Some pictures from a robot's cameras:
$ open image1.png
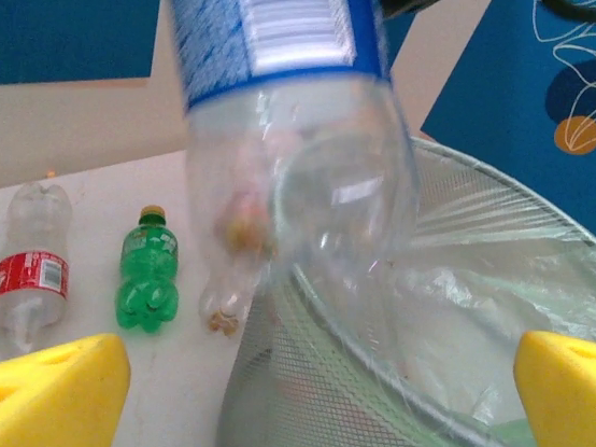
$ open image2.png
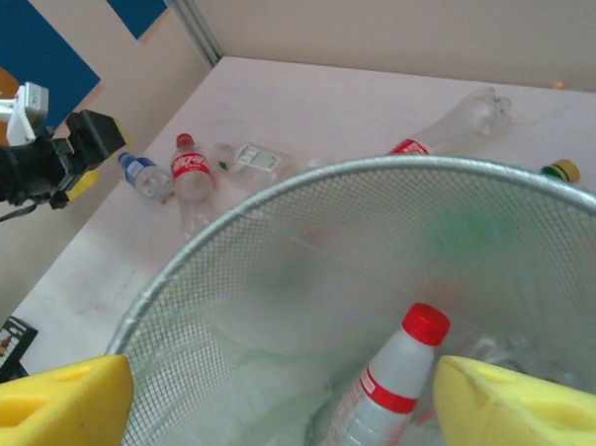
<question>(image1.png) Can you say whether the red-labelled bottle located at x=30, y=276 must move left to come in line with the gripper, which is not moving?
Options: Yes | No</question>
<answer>No</answer>
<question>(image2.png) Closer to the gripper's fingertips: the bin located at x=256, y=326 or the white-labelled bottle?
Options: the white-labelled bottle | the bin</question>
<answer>the bin</answer>
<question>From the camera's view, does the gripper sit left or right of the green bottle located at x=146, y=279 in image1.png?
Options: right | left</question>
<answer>right</answer>
